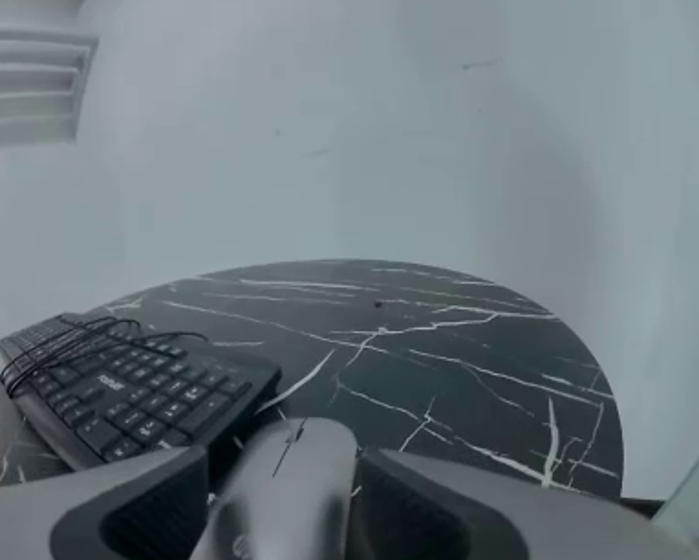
Compared with the round table at (471, 357), is the keyboard at (125, 385) closer to the camera? Return a boolean.
Answer:
True
What distance is the spot at (301, 143) from the camera at? A rough figure will do. Reply in plain English.
Answer:
The depth is 71 centimeters.
Estimate the distance from the camera to the spot at (127, 407). A rough figure will do. Reply in plain English.
Answer:
13 centimeters or so.
I'd like the distance from the camera to the spot at (423, 370). A rough figure will do. Reply in plain English.
Answer:
Roughly 23 centimeters from the viewpoint.
For the spot at (72, 176) and the spot at (268, 145), whose distance to the camera is larger? Reply in plain English.
Answer:
The spot at (72, 176) is more distant.
What's the depth of the spot at (103, 125) in this frame? A rough figure will do. Reply in plain English.
Answer:
Around 98 centimeters.
Along the viewing direction, how far away is the spot at (70, 231)? A rough figure will do. Reply in plain English.
Answer:
Looks like 117 centimeters.
